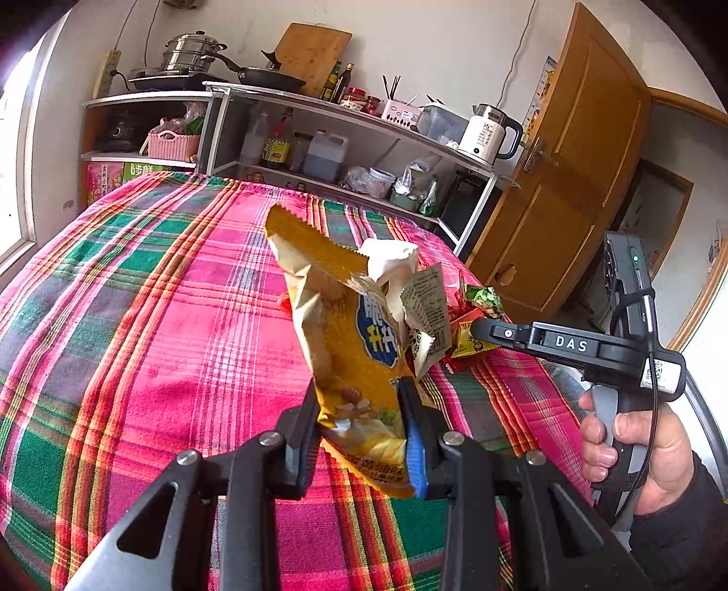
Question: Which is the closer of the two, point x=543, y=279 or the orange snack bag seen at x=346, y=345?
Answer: the orange snack bag seen at x=346, y=345

